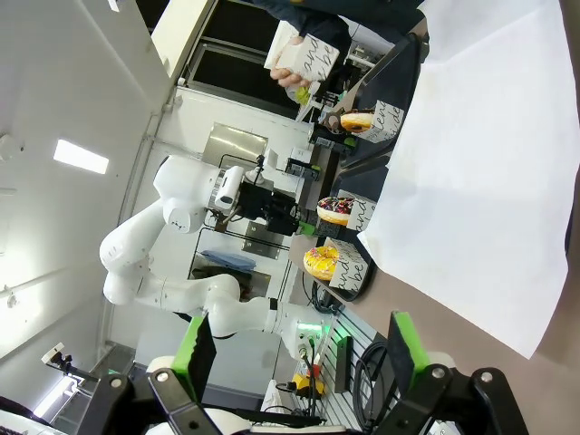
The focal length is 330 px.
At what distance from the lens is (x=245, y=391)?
4.25m

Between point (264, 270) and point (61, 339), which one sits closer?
point (61, 339)

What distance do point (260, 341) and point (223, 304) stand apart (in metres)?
3.42

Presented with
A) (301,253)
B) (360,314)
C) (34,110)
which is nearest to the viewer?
(360,314)

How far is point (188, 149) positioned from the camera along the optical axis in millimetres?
4372

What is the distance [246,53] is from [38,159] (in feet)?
10.54

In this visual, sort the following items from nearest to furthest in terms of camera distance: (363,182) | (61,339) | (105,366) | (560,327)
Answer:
(560,327) < (363,182) < (61,339) < (105,366)

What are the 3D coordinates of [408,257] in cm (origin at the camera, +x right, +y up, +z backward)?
(14.0, -4.0, -37.2)

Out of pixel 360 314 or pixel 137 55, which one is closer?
pixel 360 314

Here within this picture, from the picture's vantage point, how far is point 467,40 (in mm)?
337

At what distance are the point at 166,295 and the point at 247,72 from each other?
4168 millimetres

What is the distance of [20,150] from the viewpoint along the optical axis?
1.89 m

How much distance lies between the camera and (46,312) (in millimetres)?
2588

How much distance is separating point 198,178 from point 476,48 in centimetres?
53.7

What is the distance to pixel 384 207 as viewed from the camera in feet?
1.44

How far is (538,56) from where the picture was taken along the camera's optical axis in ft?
0.71

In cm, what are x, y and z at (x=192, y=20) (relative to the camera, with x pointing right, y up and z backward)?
(-129.6, 269.0, -362.3)

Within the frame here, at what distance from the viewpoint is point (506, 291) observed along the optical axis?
22.5 cm

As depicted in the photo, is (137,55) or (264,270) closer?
(137,55)

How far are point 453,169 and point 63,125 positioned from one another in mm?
3123

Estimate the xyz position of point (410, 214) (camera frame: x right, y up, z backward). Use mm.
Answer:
(153, 12, -399)

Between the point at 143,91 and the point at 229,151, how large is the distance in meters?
1.46

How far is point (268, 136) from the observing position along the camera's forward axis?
14.606ft
